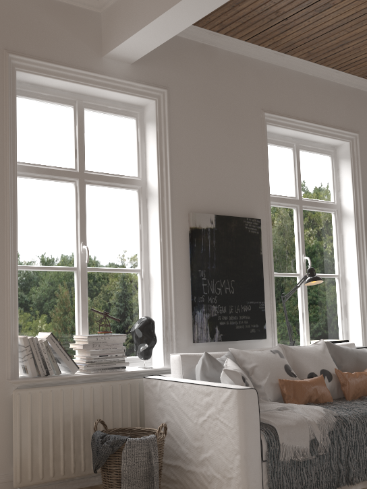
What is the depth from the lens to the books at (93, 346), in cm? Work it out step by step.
Opposite edges: (70, 347), (124, 346)
Physical size across the view ~ 34.3 cm
Apparent size = sqrt((124 - 70)**2 + (347 - 346)**2) = 54 px
Focal length ~ 600 px
Distance = focal length * physical size / apparent size = 600 * 34.3 / 54 = 381.1 cm
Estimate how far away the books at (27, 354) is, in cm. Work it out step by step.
Opposite edges: (27, 336), (28, 377)
Physical size across the view ~ 24.0 cm
Apparent size = sqrt((28 - 27)**2 + (377 - 336)**2) = 41 px
Distance = focal length * physical size / apparent size = 600 * 24.0 / 41 = 351.2 cm
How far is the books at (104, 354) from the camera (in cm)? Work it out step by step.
Opposite edges: (77, 354), (125, 354)
Physical size across the view ~ 30.5 cm
Apparent size = 125 - 77 = 48 px
Distance = focal length * physical size / apparent size = 600 * 30.5 / 48 = 381.2 cm
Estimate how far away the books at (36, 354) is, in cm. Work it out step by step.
Opposite edges: (31, 336), (44, 376)
Physical size across the view ~ 25.0 cm
Apparent size = sqrt((44 - 31)**2 + (376 - 336)**2) = 42 px
Distance = focal length * physical size / apparent size = 600 * 25.0 / 42 = 357.1 cm
